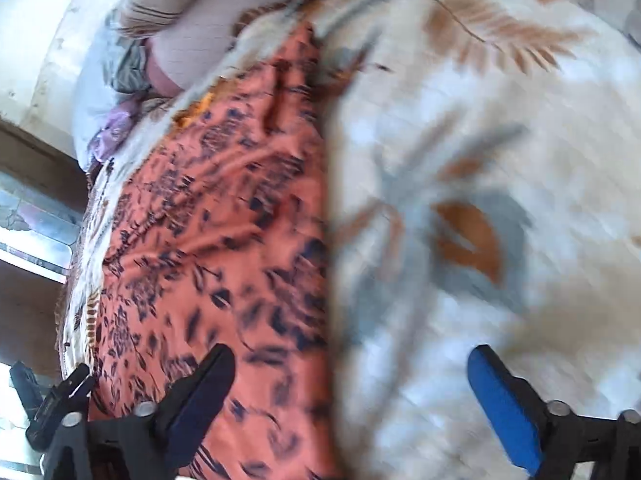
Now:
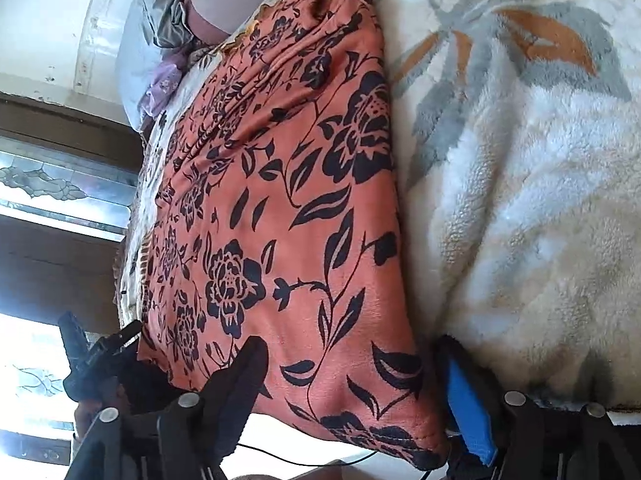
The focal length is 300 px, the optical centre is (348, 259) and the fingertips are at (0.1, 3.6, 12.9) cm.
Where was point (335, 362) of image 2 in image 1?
[281, 471]
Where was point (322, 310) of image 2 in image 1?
[271, 431]
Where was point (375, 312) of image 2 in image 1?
[310, 448]
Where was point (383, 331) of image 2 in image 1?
[316, 461]
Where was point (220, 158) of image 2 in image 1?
[171, 263]
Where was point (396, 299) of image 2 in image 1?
[324, 443]
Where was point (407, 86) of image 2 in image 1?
[342, 258]
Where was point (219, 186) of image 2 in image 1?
[171, 294]
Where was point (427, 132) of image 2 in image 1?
[354, 317]
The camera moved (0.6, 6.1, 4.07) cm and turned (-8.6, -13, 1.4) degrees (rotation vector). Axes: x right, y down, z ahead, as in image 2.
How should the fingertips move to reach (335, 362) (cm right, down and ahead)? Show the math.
Match in image 1: (281, 471)
Lens distortion: too large to triangulate
Estimated depth ≈ 12.9 cm
Right of the camera ≈ -0.6 cm
Down from the camera ≈ 4.6 cm
From the fingertips = (right, down, depth) − fingertips = (-0.6, 4.6, 12.9) − (0.1, 3.6, 12.9) = (-0.7, 1.0, 0.0) cm
Would closing now pinch that exact spot? yes
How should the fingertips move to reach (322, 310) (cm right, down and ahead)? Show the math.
Match in image 1: (271, 431)
Lens distortion: too large to triangulate
Estimated depth ≈ 14.2 cm
Right of the camera = (x − centre x) × depth ÷ focal length = (322 − 348) × 14.2 ÷ 300 = -1.2 cm
Down from the camera = (y − centre y) × depth ÷ focal length = (310 − 259) × 14.2 ÷ 300 = 2.4 cm
From the fingertips = (right, down, depth) − fingertips = (-1.2, 2.4, 14.2) − (0.1, 3.6, 12.9) = (-1.3, -1.2, 1.3) cm
Would closing now pinch that exact spot? no
